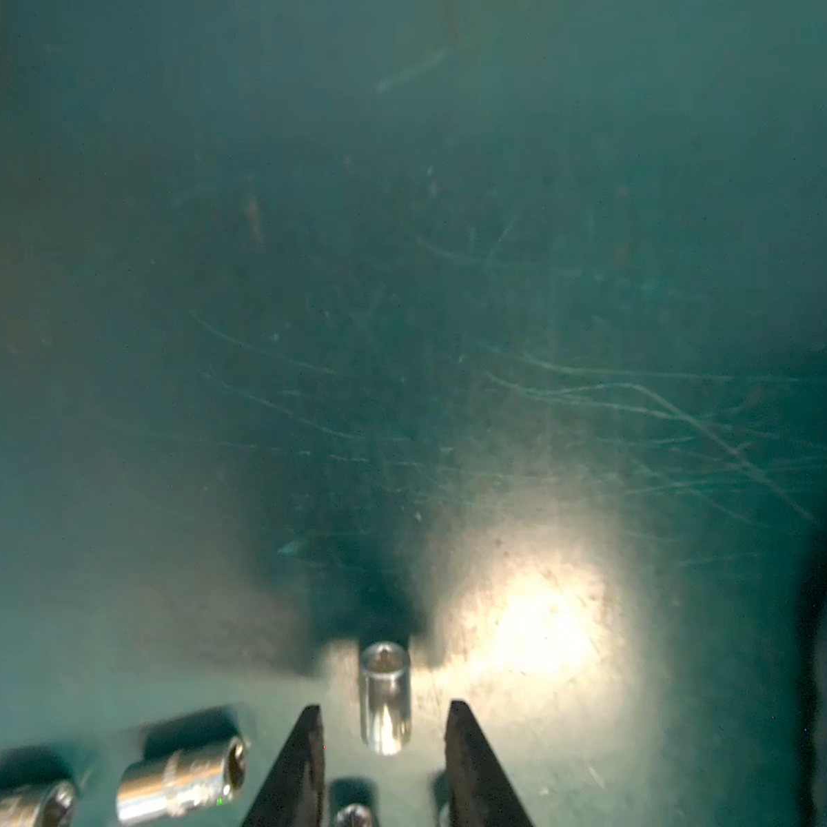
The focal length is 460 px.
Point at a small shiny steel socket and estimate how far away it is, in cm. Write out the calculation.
Position in the image: (384, 698)
Opposite edges: (359, 698), (411, 697)
Size in the image = sqrt((411 - 359)^2 + (698 - 697)^2) = 52 px
True size: about 1.2 cm
Distance = focal length * true size / size in the image = 460 * 1.2 / 52 = 10.6 cm
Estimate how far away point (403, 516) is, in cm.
9.8
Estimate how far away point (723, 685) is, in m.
0.109
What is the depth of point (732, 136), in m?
0.082
